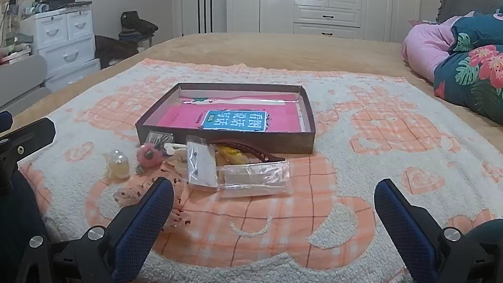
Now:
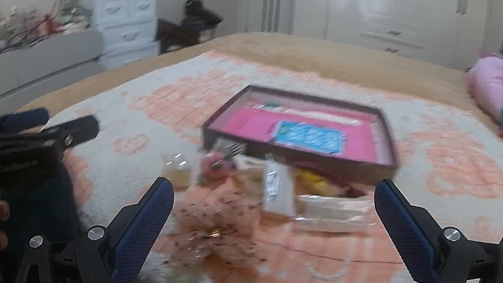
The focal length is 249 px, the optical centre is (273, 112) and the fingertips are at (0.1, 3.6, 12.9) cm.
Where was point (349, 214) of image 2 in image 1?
[266, 177]
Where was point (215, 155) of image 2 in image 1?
[147, 146]
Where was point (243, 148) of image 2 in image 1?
[172, 137]
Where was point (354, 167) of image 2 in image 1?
[273, 138]
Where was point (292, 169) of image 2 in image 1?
[212, 147]
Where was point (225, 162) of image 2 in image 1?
[156, 151]
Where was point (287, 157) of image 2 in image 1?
[207, 138]
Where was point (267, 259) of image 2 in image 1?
[196, 225]
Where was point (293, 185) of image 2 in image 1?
[215, 160]
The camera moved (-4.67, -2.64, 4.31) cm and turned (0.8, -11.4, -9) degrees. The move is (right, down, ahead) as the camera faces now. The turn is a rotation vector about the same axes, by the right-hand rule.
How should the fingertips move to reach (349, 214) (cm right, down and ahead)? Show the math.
Same point in image 1: (266, 177)
Lens distortion: too large to triangulate
Estimated depth ~ 24.5 cm
Right of the camera ~ 8.2 cm
Down from the camera ~ 11.1 cm
Offset = (right, down, depth) - fingertips = (8.2, 11.1, 24.5) - (0.1, 3.6, 12.9) = (8.1, 7.5, 11.6) cm
Would closing now pinch that exact spot? no
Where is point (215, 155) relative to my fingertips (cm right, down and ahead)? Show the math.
Same point in image 1: (147, 146)
Lens distortion: significant, but it mostly cancels in the depth
Corrected for the turn = (147, 146) rotated by (-0.8, 11.4, 9) degrees = (200, 132)
Disparity in y = 132 - 155 = -23 px
Pixels from centre = 132 - 112 = 20 px
Depth = (focal length * move down - pixels from centre * move ahead) / disparity = (249 * (-2.64) - 20 * 4.31) / (-23) = (-657.36 - 86.2) / (-23) = -743.56 / (-23) = 32.3 cm
Right of the camera ~ -7.8 cm
Down from the camera ~ 5.7 cm
Offset = (right, down, depth) - fingertips = (-7.8, 5.7, 32.3) - (0.1, 3.6, 12.9) = (-7.9, 2.1, 19.4) cm
Would closing now pinch that exact spot? no
